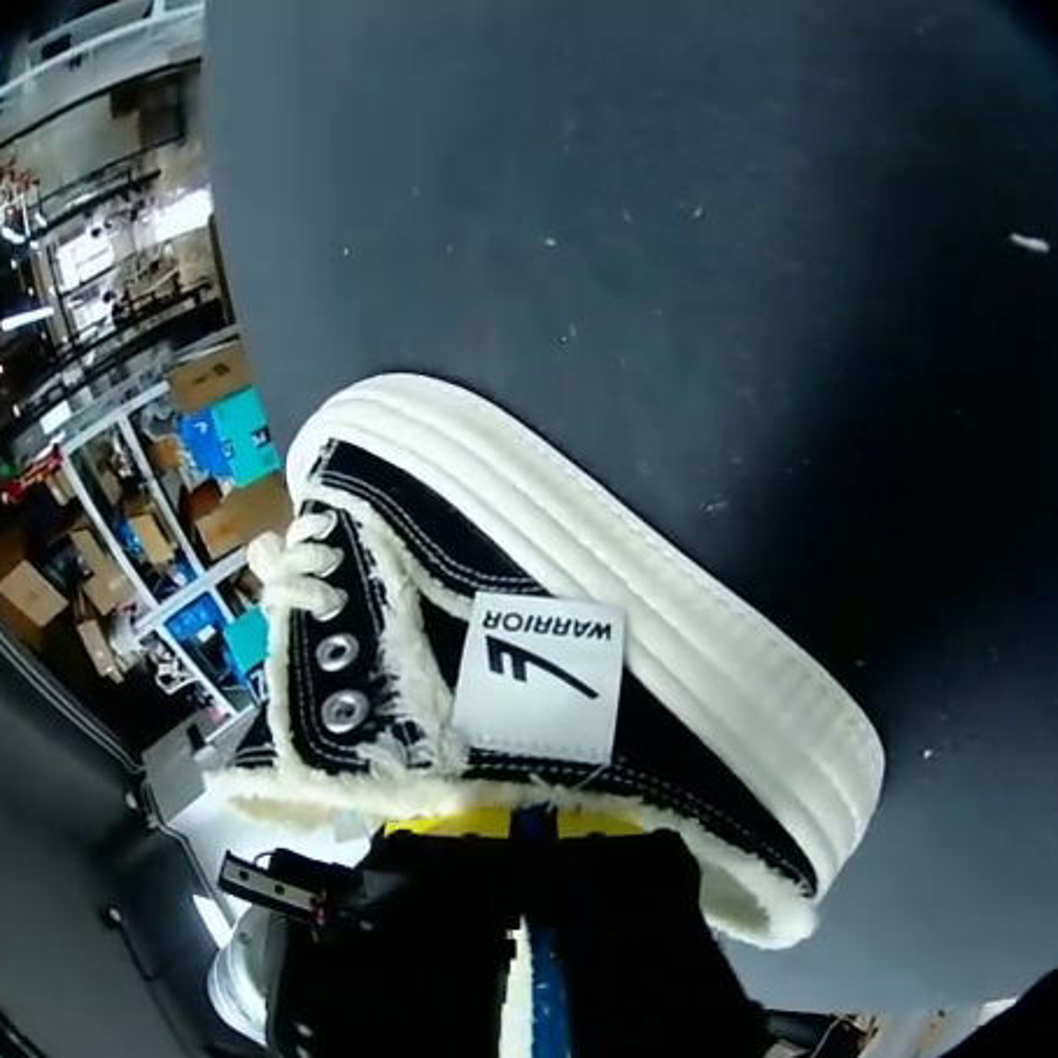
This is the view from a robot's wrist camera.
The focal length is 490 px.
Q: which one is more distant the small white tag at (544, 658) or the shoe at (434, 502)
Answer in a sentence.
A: Of the small white tag at (544, 658) and the shoe at (434, 502), the one sitting further away is the shoe.
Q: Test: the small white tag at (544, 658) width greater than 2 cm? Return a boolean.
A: True
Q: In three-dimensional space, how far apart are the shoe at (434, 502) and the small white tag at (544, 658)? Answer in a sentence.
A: From the shoe at (434, 502) to the small white tag at (544, 658) it is 5.7 cm.
